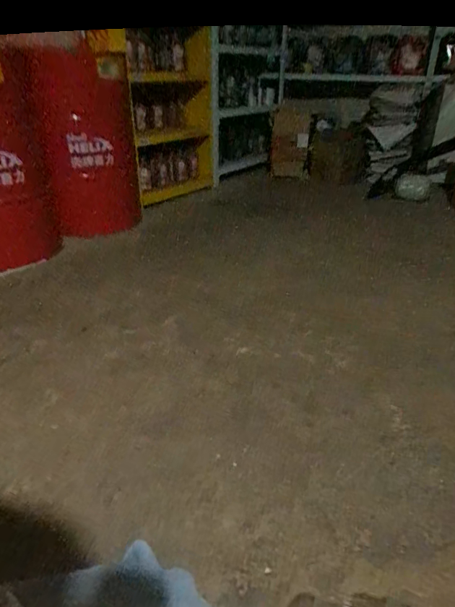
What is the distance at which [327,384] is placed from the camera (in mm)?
1257

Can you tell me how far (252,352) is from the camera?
140.2 centimetres

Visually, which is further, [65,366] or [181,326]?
[181,326]

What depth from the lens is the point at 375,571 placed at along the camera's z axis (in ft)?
2.477

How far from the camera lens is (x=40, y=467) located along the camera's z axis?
0.941 meters

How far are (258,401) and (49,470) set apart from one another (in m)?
0.552

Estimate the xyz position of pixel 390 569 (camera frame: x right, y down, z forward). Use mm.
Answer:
(294, 480, 755)

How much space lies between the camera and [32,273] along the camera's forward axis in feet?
5.245

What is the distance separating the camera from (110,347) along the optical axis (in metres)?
1.403

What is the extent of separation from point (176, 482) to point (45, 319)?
82.5 cm

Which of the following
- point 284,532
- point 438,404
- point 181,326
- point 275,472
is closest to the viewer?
point 284,532

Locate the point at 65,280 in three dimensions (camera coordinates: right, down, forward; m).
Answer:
(-0.618, -0.089, 1.597)

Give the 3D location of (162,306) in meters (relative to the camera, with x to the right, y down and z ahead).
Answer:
(-0.229, 0.009, 1.482)

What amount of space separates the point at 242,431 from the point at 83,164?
3.740 ft

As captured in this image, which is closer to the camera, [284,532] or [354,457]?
[284,532]

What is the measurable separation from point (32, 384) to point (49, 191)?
81.0cm

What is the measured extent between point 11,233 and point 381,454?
4.736 feet

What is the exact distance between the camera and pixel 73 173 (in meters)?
1.570

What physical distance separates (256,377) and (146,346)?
39.0 cm

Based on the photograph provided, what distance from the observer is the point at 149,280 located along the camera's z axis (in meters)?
1.558

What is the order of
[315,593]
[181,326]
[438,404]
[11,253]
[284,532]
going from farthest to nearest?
1. [11,253]
2. [181,326]
3. [438,404]
4. [284,532]
5. [315,593]

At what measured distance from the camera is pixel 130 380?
1278 mm

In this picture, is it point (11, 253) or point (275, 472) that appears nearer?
point (275, 472)
